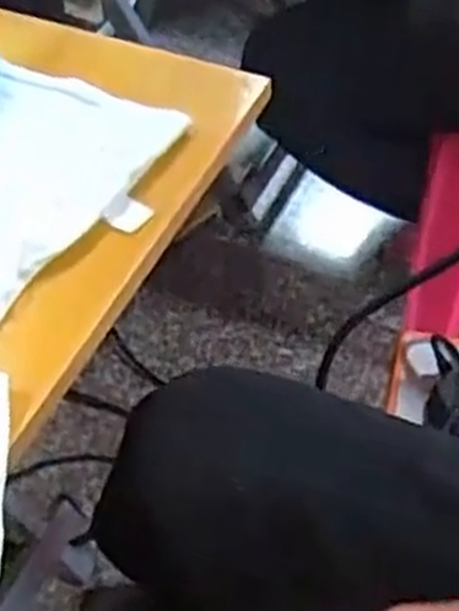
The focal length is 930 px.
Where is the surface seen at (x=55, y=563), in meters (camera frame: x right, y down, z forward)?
(-0.166, 0.245, 0.907)

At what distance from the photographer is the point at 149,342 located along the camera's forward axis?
1.07 meters

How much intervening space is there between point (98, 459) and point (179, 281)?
230 millimetres

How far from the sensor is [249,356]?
1.06 metres

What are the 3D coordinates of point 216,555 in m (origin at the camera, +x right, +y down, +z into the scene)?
(-0.013, 0.240, 0.920)

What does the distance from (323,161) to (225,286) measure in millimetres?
217

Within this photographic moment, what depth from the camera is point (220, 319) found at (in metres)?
1.08

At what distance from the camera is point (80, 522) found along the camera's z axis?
3.044ft

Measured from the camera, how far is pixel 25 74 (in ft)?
1.93

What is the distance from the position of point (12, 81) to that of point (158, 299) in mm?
525

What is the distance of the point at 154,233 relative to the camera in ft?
1.64

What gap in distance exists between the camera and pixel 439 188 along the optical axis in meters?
0.91

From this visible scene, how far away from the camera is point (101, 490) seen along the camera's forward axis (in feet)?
3.21

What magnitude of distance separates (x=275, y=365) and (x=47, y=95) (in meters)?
0.54

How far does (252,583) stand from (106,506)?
16.2 centimetres

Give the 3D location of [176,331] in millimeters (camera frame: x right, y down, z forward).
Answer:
(-61, 29, 1068)

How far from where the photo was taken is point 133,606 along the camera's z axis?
3.009 feet
